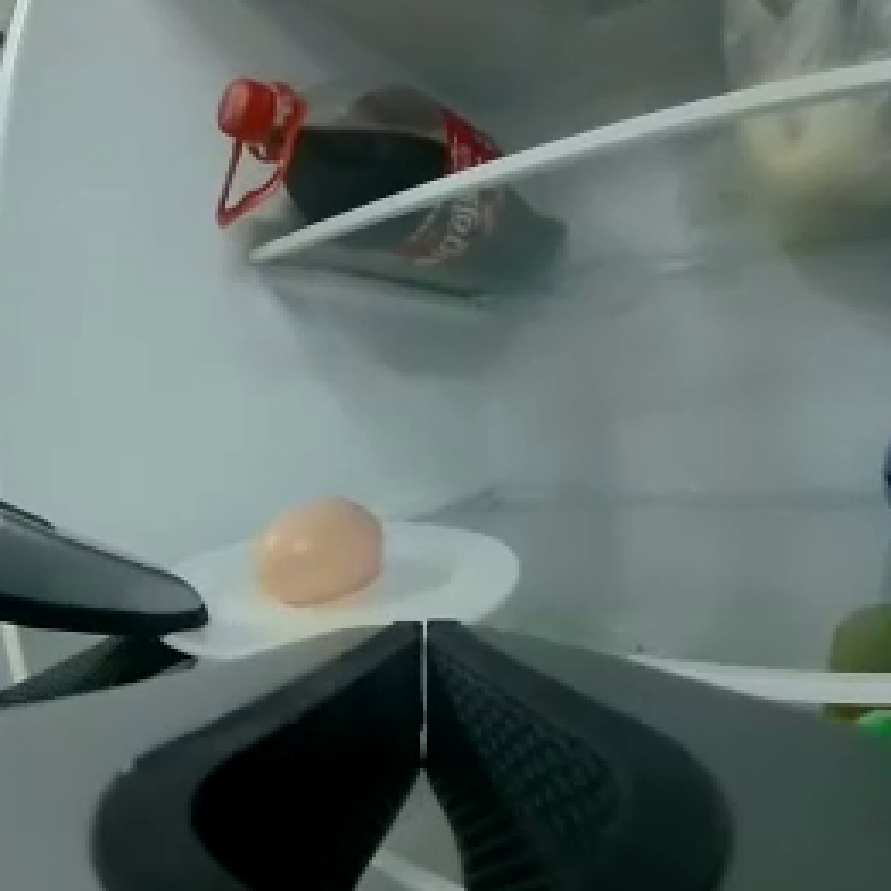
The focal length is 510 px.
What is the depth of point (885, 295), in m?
0.315
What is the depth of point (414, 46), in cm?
38.7
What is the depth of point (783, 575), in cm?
35.7
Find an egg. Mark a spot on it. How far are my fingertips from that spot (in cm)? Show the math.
Where the fingertips would meet: pixel (392, 627), depth ≈ 10.7 cm
Egg: pixel (322, 551), depth ≈ 19.0 cm
Ahead = object depth - fingertip depth = 19.0 - 10.7 = 8.3 cm
Right of the fingertips ≈ -3.2 cm
Down from the fingertips ≈ 1.1 cm
Total distance = √(ahead² + right² + down²) = √(8.3² + (-3.2)² + 1.1²) = 9.0 cm
